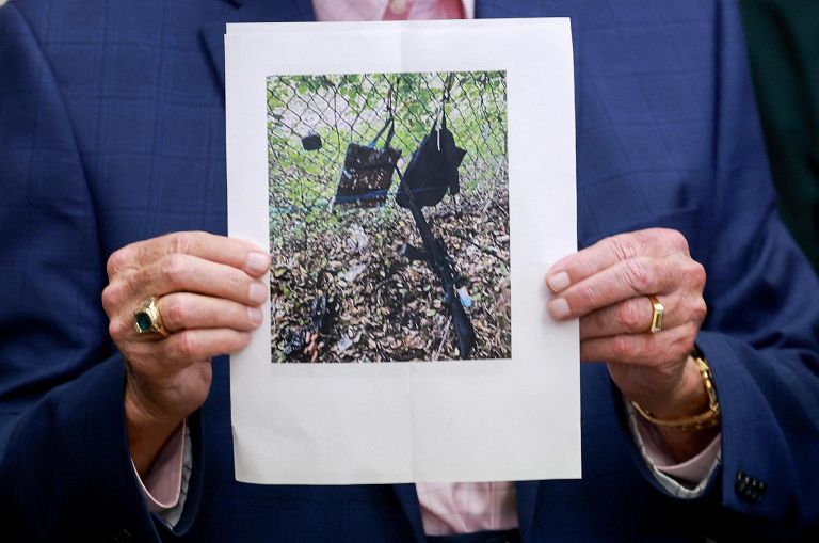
- The gold chain bracelet — depth? Use a full sentence.
- From the lens, the gold chain bracelet is about 106.6 cm away.
- What's the depth of the shirt cuff near (665, 464) in this frame? Use a full sentence.
- The scene depth at the shirt cuff near (665, 464) is 109.6 cm.
- Need the closer of the spot at (806, 428) and the printed photograph to the camera. Use a full sentence.
- Between the spot at (806, 428) and the printed photograph, the one that comes first in depth is the printed photograph.
- Say the depth of the white paper sheet. Use a full sentence.
- Measured from the camera, the white paper sheet is 99.2 cm away.
- what's the real distance the shirt cuff near (665, 464) to the white paper sheet near (439, 390)
Use a full sentence.
- From the shirt cuff near (665, 464) to the white paper sheet near (439, 390) it is 19.4 cm.
- Give me the depth of the spot at (20, 436). Use a full sentence.
- Along the camera's viewing axis, the spot at (20, 436) is 108.6 cm out.
- Need depth of the spot at (693, 170) from the camera. Use a full sentence.
- In camera coordinates, the spot at (693, 170) has a depth of 115.8 cm.
